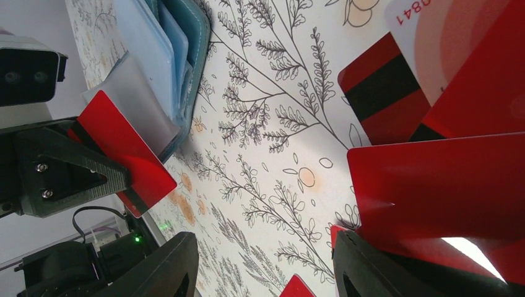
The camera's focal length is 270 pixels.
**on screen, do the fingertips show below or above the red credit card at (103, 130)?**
below

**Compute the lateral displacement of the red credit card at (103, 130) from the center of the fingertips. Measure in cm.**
12.1 to the left

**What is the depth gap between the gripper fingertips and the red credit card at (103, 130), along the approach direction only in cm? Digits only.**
10.4

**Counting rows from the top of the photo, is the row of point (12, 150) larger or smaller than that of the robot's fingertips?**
smaller

